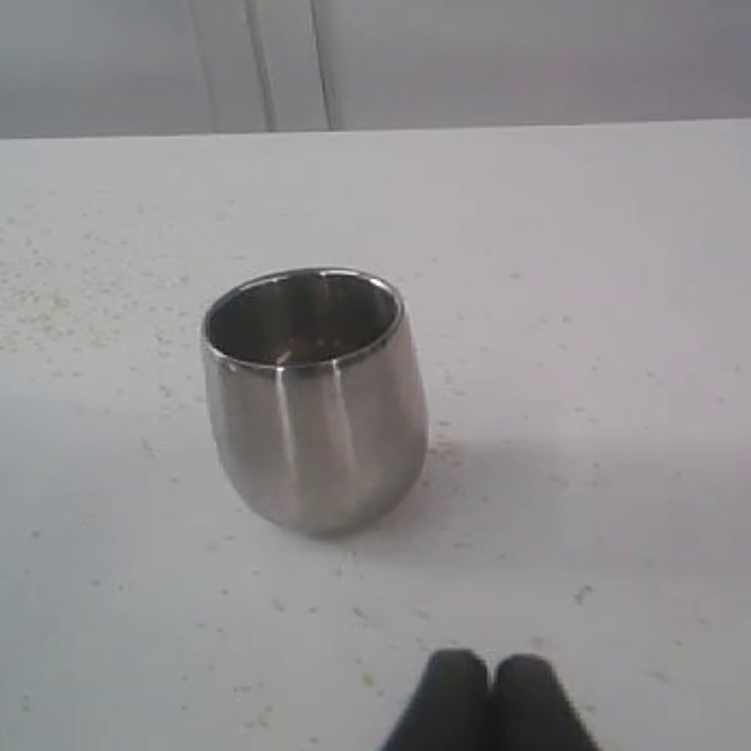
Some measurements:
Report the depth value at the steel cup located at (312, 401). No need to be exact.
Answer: About 35 cm.
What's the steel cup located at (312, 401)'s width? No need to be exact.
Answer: 7 cm wide.
